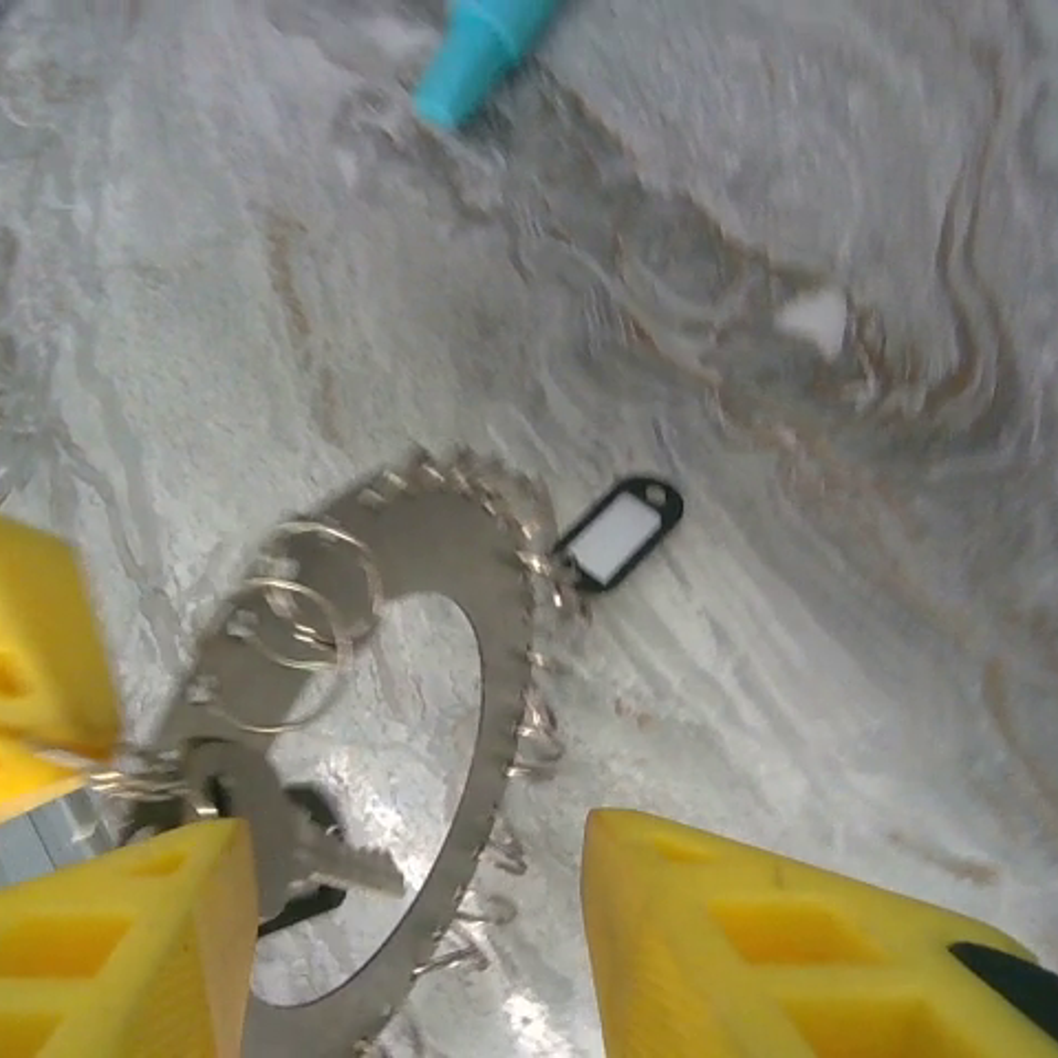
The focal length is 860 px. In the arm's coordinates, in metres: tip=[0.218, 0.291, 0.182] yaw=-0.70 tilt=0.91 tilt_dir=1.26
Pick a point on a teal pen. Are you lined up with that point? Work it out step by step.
Teal pen: pixel (492, 34)
Where the gripper would land if lowered straight down: (689, 858)
Error right in the image: about -0.025 m
Error up in the image: about 0.280 m
Image right, in the arm's axes = (cos(yaw), sin(yaw)) = (cos(-0.70), sin(-0.70)) = (0.765, -0.644)
Image up, in the arm's axes = (-sin(yaw), cos(yaw)) = (0.644, 0.765)
Move = error right * image right + error up * image up = -0.025 * (0.765, -0.644) + 0.280 * (0.644, 0.765) = (0.161, 0.230) m
New position = tip + move = (0.218, 0.291) + (0.161, 0.230) = (0.379, 0.521) m
Length of the move = sqrt(0.161^2 + 0.230^2) = 0.281 m
Lined up (within 0.02 m)? 0.281 >= 0.02, so no
